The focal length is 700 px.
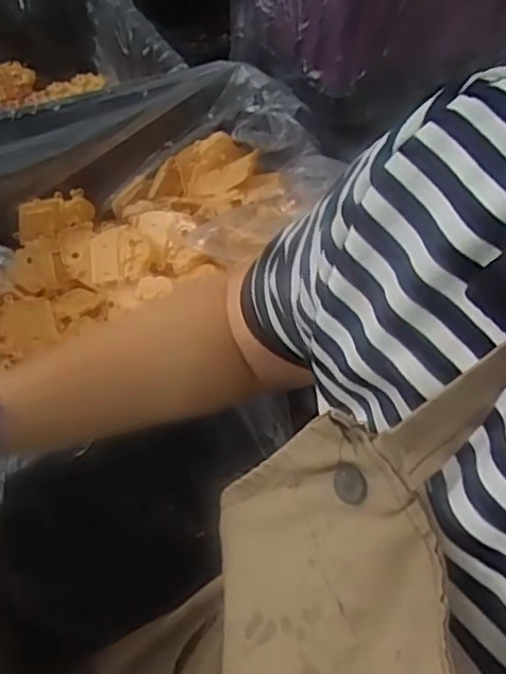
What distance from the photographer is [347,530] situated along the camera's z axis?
0.259 meters

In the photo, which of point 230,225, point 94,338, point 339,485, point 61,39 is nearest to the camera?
point 339,485

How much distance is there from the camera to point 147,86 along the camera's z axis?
853mm

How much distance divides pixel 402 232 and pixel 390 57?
1192 millimetres

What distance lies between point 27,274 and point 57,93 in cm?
50.3

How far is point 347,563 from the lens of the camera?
0.256 metres

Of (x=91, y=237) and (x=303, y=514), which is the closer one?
(x=303, y=514)

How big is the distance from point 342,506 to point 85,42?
1.201 meters

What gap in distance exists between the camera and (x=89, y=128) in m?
0.806

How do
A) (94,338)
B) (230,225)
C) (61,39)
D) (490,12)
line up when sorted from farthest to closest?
(490,12) > (61,39) > (230,225) > (94,338)

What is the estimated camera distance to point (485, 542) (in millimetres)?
238

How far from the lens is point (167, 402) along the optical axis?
1.405 feet

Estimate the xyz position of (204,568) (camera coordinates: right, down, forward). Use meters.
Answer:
(-0.045, 0.208, 0.657)

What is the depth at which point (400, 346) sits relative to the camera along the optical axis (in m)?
0.261

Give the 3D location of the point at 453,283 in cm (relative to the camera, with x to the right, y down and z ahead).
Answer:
(6.9, -1.9, 24.6)

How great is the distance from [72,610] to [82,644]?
0.115ft

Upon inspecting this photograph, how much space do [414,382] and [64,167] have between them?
642 mm

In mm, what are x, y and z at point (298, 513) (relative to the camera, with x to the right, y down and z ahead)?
(17, 66, 276)

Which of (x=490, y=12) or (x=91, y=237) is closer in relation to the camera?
(x=91, y=237)

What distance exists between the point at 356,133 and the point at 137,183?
68.0 cm

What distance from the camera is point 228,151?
35.26 inches

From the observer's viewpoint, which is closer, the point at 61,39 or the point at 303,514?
the point at 303,514

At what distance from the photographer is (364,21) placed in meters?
1.235
